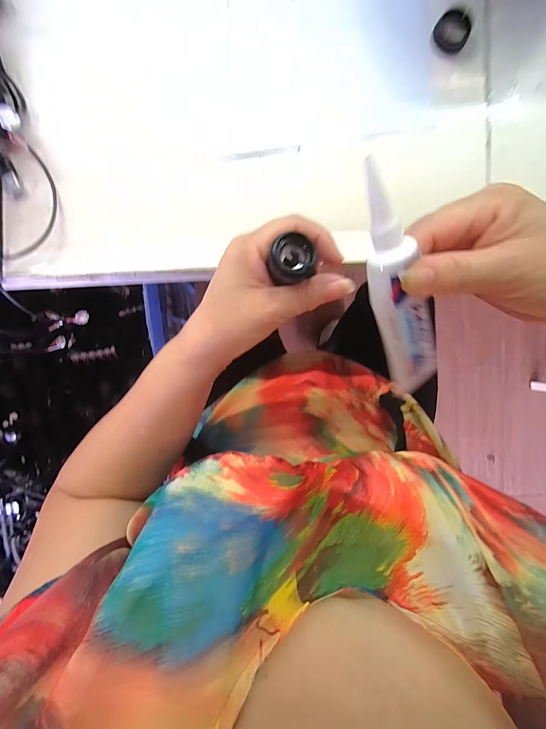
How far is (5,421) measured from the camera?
586mm

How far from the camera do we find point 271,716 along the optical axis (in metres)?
0.133

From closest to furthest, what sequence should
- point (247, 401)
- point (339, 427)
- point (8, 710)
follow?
point (8, 710), point (339, 427), point (247, 401)

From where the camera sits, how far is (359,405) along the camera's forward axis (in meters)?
0.320

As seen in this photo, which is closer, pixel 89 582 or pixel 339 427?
pixel 89 582

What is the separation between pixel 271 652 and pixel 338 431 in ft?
0.564

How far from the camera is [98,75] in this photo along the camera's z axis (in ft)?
0.841

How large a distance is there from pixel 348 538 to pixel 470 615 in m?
0.074

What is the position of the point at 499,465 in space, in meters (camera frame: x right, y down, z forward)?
(0.754, 0.334, 1.002)

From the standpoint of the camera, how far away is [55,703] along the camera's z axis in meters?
0.129

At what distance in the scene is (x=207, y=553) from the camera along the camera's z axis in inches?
6.98

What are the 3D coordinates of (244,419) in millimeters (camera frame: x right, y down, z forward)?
(-31, 59, 322)

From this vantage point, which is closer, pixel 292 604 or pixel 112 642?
pixel 112 642

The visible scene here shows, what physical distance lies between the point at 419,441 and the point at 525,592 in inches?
5.66

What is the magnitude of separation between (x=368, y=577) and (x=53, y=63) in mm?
466

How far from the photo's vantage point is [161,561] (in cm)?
17.9

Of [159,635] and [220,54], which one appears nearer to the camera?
[159,635]

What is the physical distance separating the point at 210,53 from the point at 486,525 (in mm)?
436

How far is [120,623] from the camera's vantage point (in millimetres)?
157

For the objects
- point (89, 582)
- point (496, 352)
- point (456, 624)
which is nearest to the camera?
point (456, 624)

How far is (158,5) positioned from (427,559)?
0.470m

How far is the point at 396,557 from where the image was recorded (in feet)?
0.624

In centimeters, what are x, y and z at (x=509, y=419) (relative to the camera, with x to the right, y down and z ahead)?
(77.5, 18.1, 98.6)
